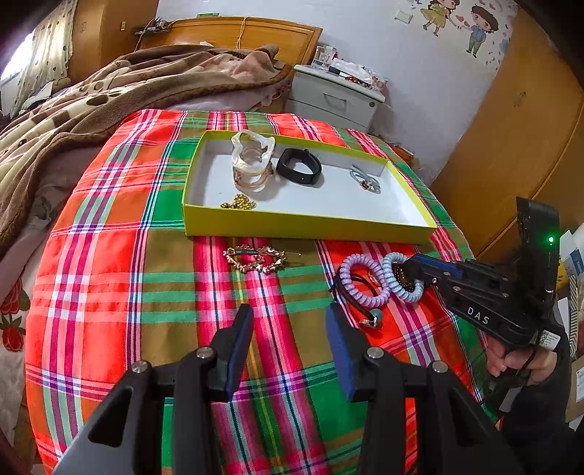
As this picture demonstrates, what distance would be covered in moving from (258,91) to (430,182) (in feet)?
4.199

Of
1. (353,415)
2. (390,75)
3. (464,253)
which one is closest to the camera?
(353,415)

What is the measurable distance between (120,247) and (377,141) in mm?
540

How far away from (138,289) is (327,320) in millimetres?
134

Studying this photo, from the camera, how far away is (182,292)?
0.149 metres

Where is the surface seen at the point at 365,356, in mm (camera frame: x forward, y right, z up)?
(75, 29, -40)

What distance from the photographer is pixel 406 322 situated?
179mm

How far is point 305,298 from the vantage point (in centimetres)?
17.4

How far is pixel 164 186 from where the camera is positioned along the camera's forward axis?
0.206 metres

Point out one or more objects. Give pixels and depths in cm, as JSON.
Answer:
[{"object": "gold hair clip", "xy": [256, 258], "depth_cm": 18.4}]

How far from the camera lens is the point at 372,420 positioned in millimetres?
46

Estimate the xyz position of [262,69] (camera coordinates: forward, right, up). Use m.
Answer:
(0.667, -0.102, 0.712)

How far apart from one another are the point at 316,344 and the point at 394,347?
6.9cm

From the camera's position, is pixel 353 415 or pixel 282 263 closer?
pixel 353 415

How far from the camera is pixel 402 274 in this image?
0.205m

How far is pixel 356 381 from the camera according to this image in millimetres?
66

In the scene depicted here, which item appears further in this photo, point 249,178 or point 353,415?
point 249,178

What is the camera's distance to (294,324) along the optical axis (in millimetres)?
158
